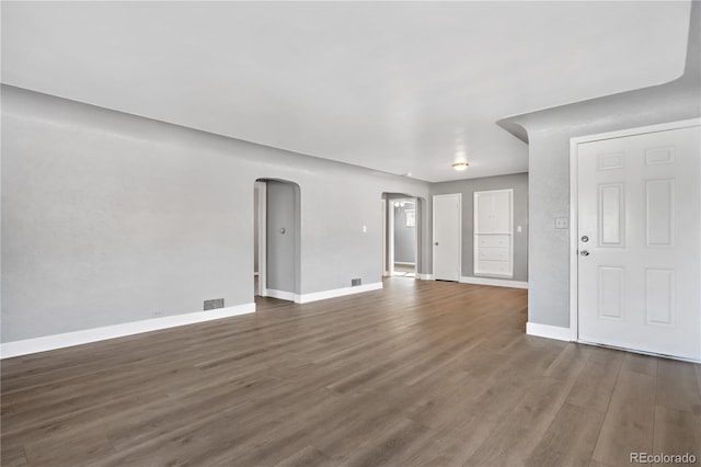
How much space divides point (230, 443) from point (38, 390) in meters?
1.81

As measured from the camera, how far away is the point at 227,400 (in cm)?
260

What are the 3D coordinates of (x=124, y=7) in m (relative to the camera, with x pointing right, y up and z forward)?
(-1.30, 1.30, 2.10)

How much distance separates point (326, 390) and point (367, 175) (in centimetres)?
522

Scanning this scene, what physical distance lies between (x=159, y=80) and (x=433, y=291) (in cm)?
599

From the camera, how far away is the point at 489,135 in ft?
15.6

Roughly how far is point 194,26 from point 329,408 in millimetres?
2614

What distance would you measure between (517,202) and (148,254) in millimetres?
7166

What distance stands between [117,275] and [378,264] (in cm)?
482

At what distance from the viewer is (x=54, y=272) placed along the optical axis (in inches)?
146

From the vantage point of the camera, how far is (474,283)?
8.57 meters

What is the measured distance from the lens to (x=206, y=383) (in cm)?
290

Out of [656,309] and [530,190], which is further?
[530,190]

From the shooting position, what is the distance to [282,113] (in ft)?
12.9

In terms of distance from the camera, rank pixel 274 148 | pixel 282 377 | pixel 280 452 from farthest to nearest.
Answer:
pixel 274 148, pixel 282 377, pixel 280 452

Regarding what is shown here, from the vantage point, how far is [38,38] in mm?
2428

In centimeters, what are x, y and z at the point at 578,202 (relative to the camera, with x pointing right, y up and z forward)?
(244, 33, 391)

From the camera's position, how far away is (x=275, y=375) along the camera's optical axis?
3.04m

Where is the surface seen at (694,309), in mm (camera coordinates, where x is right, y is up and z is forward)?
(3132, -692, 3322)

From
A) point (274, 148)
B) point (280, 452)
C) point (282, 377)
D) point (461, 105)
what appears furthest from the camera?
point (274, 148)

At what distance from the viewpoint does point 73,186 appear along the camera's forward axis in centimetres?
383

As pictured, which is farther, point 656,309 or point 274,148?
point 274,148

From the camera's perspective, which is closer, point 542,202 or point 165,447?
point 165,447
